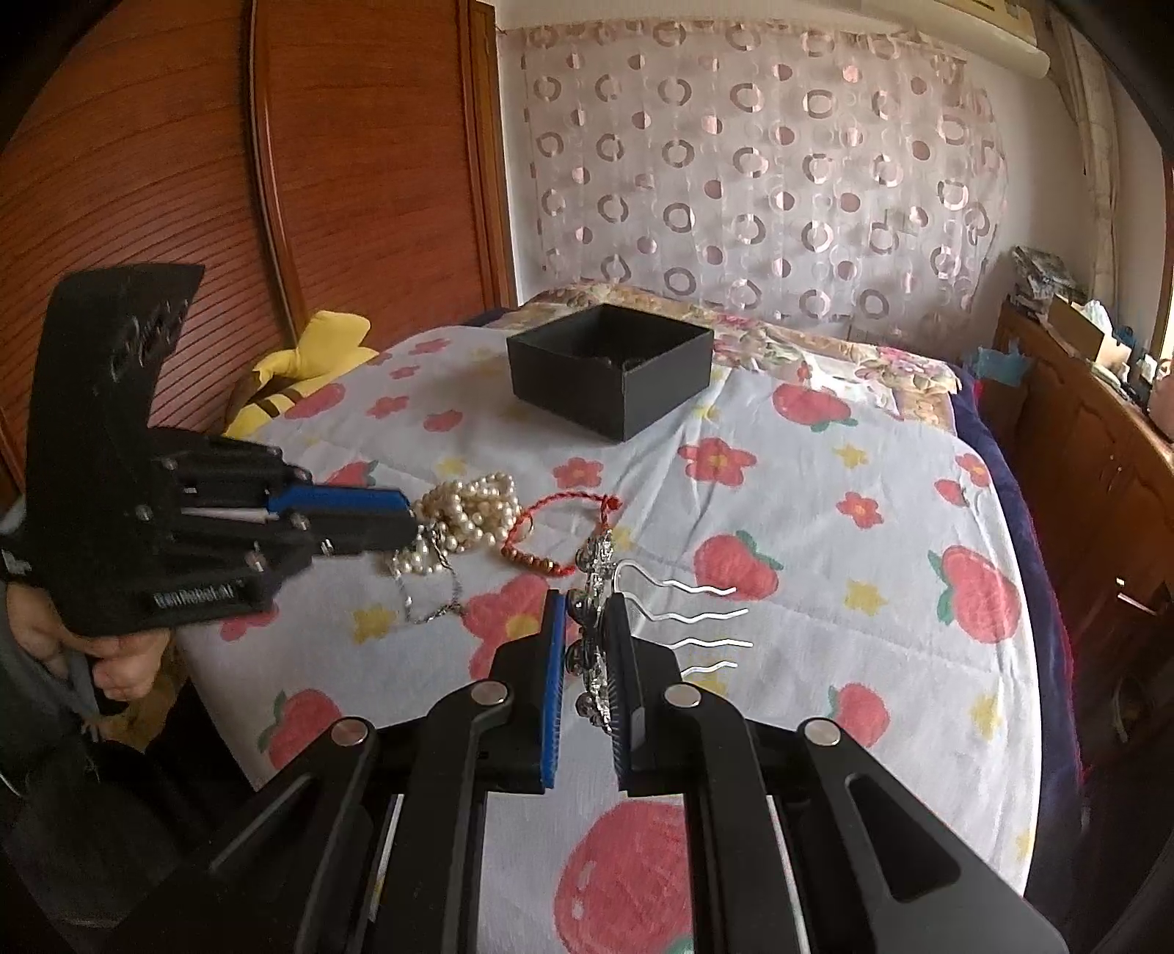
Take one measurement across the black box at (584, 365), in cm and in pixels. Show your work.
Actual span ≈ 16.4 cm
Edge pixels: (508, 348), (699, 392)
Span in the image = √((699 − 508)² + (392 − 348)²) = 196 px
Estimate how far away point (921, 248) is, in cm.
131.3
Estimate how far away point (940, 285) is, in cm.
135.5
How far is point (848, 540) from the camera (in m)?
0.243
